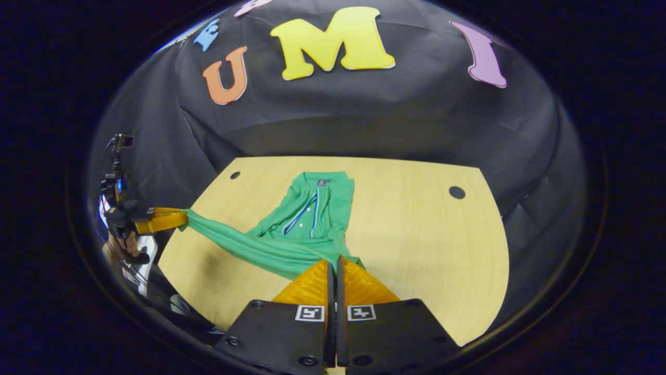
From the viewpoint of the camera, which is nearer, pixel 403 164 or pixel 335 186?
pixel 335 186

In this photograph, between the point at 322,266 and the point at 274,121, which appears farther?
the point at 274,121

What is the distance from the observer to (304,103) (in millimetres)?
475

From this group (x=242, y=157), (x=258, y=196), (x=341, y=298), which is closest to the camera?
(x=341, y=298)

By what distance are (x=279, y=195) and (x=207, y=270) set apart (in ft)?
1.158

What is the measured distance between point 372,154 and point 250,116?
0.519 meters

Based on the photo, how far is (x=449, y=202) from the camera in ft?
1.215

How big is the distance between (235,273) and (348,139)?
0.576m

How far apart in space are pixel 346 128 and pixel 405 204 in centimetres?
33.2

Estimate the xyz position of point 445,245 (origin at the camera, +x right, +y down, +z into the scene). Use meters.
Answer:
(0.242, 0.132, 0.288)

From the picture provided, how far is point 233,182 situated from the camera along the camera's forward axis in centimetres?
60.8

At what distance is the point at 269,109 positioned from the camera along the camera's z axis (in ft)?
1.697

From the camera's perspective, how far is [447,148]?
0.450 meters

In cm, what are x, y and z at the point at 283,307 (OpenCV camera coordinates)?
(-2.6, 6.7, 6.3)

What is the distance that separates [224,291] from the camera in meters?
0.268

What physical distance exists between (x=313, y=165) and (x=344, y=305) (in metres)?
0.559

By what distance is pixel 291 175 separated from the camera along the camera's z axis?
0.570 metres

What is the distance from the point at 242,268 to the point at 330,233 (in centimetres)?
24.3

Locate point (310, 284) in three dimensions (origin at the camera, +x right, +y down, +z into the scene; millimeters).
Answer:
(-16, 72, 98)

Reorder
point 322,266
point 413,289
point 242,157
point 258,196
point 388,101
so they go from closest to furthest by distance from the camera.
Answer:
point 322,266, point 413,289, point 388,101, point 258,196, point 242,157

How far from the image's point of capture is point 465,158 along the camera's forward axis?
445 millimetres

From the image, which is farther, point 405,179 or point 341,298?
point 405,179

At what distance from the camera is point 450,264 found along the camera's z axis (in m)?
0.253
